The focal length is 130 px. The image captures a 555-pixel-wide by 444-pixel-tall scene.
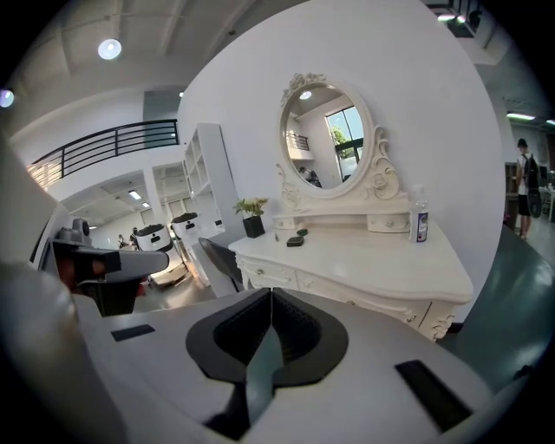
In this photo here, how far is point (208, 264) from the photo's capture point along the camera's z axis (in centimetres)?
109.8

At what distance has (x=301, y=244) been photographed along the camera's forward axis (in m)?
0.529

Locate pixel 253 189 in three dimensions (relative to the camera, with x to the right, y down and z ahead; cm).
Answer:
(-19.5, -29.4, 110.8)

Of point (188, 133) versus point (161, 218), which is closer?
point (188, 133)

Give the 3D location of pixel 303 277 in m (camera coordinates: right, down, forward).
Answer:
(0.095, 0.186, 0.423)

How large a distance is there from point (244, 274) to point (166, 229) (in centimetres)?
204.0

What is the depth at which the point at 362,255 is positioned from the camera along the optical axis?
34.8 cm

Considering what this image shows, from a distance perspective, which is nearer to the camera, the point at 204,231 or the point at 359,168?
the point at 359,168

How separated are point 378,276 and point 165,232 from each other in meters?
2.690

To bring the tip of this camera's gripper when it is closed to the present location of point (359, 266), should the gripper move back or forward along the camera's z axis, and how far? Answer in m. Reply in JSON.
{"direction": "forward", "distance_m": 0.203}

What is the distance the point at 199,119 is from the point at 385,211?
7.942 feet

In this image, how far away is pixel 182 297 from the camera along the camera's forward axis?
5.010ft

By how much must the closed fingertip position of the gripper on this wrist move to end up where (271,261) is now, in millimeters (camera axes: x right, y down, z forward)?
(-10, 94, 387)

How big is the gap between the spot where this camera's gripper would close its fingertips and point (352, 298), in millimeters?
306

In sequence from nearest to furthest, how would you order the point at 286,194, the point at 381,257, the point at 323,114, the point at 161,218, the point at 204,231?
the point at 381,257
the point at 323,114
the point at 286,194
the point at 204,231
the point at 161,218

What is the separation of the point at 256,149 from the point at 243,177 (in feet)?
1.028

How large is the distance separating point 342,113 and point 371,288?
727 mm

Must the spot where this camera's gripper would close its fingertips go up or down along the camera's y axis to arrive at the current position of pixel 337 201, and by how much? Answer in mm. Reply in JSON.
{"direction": "up", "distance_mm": 165}

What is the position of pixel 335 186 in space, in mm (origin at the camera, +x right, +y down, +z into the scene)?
(310, -197, 643)

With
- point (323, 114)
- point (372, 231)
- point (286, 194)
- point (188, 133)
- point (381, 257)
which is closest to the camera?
point (381, 257)

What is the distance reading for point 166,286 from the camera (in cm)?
185.8

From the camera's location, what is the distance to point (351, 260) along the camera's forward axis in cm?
34.4

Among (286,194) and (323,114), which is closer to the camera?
(323,114)

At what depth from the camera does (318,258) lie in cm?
40.7

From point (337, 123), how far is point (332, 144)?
0.356 ft

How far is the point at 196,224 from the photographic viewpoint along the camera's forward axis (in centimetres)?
213.2

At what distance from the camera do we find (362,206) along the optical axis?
52.8 centimetres
